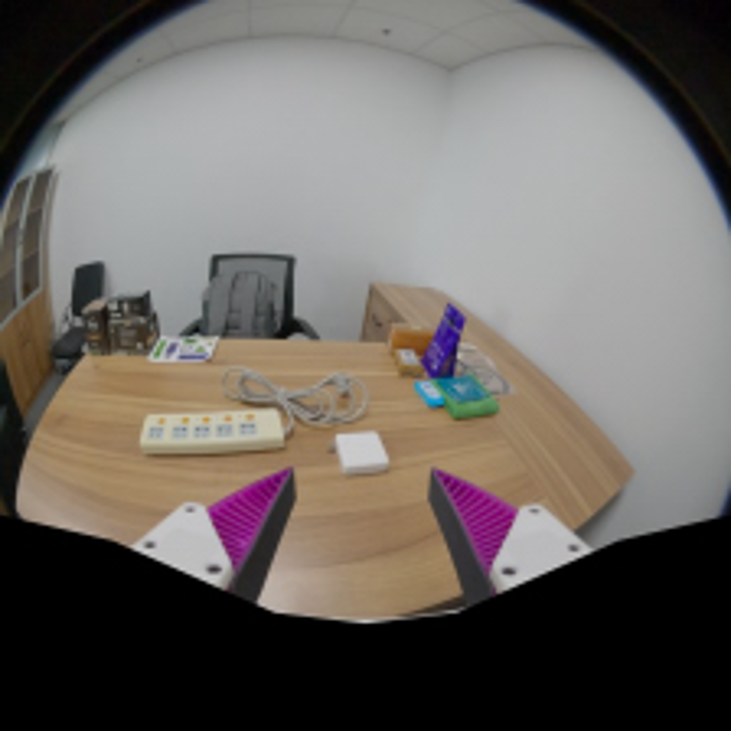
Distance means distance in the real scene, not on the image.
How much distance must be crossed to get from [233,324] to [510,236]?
1.30m

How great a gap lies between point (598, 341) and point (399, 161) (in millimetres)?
1577

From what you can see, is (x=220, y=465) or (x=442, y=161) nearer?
(x=220, y=465)

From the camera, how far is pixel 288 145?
4.189 feet

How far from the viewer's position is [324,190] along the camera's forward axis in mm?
1512

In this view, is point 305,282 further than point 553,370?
Yes

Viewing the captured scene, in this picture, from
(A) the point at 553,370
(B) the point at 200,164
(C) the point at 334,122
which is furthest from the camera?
(C) the point at 334,122

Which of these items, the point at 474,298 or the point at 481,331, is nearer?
the point at 481,331

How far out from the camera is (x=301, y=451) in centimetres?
47.1

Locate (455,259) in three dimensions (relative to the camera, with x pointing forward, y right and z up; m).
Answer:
(1.554, 0.527, 0.621)

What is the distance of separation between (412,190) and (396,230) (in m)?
0.31

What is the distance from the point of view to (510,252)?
44.88 inches

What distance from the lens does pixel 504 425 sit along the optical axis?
631mm

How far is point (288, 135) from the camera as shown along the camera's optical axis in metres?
1.24

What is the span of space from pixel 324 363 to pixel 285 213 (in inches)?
50.01

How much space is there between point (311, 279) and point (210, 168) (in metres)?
1.04

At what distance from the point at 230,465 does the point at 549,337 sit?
1.15 m

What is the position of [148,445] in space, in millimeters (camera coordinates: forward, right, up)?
(353, -360, -134)

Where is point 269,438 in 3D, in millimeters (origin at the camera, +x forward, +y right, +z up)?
(443, -160, -123)

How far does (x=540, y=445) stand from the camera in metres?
0.58

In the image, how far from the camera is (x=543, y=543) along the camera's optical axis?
6.6 centimetres

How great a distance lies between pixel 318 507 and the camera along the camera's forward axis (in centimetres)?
38.1

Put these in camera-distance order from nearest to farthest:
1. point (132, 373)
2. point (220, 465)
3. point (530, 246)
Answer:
point (220, 465) < point (132, 373) < point (530, 246)
